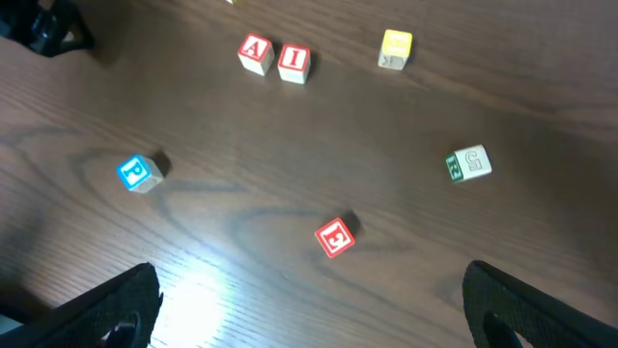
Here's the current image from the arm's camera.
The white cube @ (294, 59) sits 13.8 in from the camera.
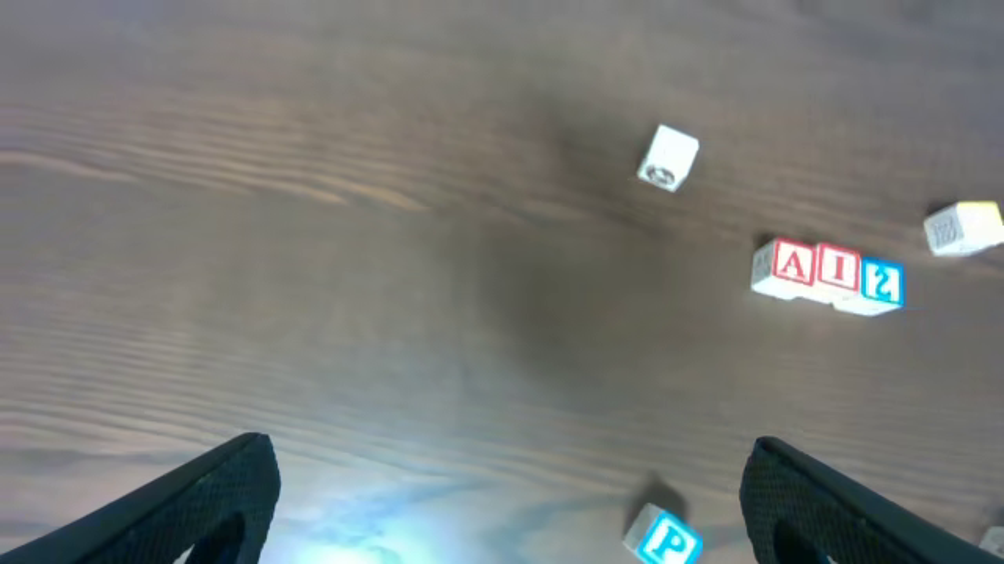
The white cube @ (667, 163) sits 14.3 in from the camera.
